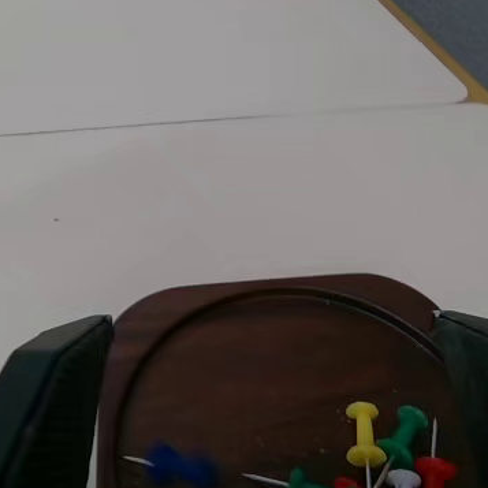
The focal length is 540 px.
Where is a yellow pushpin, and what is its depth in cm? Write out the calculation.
Position in the image: (364, 454)
Opposite edges: (348, 459), (384, 452)
Size in the image = sqrt((384 - 348)^2 + (459 - 452)^2) = 37 px
Real size ≈ 1.0 cm
Distance from the camera = focal length * real size / size in the image = 540 * 1.0 / 37 = 14.6 cm
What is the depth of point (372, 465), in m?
0.150
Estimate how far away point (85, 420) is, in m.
0.083
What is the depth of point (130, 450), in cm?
14.8
